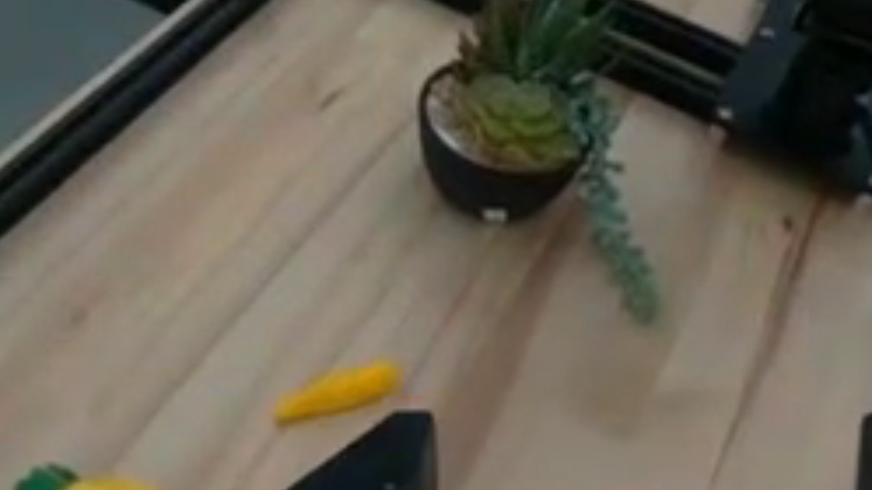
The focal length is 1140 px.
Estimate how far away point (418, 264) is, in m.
0.651
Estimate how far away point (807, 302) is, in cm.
69.9
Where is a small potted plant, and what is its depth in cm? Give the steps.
Location: (516, 110)
Opposite edges: (431, 177), (607, 145)
Size in pixels = √((607 - 431)² + (177 - 145)²) = 179 px
Physical size ≈ 10.4 cm
Depth = focal length × physical size / size in pixels = 1140 × 10.4 / 179 = 66.2 cm
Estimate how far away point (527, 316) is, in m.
0.643
